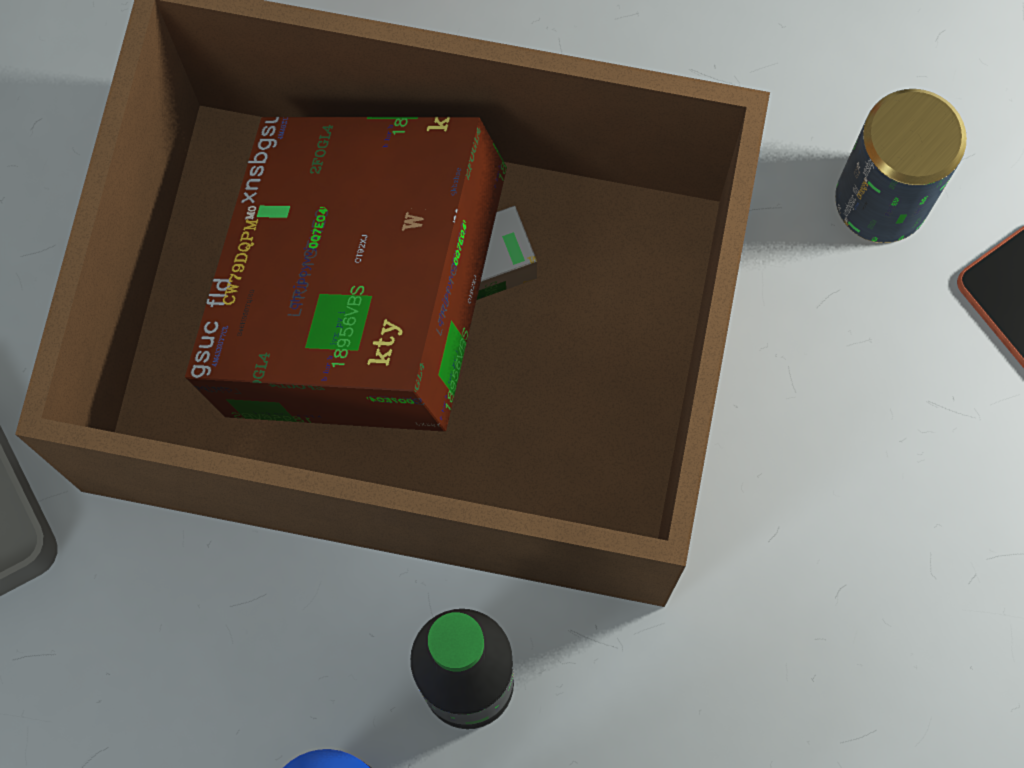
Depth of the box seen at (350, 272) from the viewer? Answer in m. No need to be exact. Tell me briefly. Somewhere near 1.2 m.
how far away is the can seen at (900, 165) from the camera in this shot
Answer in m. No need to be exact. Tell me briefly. Roughly 1.2 m from the viewpoint.
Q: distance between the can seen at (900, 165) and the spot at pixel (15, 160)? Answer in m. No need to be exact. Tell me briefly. roughly 0.6 m
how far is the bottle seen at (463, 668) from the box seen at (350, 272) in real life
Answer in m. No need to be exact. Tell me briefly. 0.3 m
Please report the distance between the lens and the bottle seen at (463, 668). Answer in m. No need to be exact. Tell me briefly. About 1.0 m from the camera.
